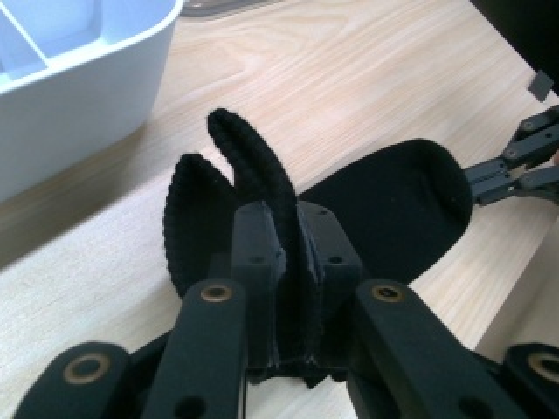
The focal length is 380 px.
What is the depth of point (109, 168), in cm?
19.5
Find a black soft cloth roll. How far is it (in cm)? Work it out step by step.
Position in the image: (397, 198)
Endpoints: (361, 160), (443, 253)
Size in the image = √((443 - 361)² + (253 - 160)²) = 124 px
Actual size ≈ 8.1 cm
Depth = focal length × actual size / size in the image = 380 × 8.1 / 124 = 24.8 cm
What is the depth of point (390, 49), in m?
0.323
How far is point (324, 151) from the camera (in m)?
0.252
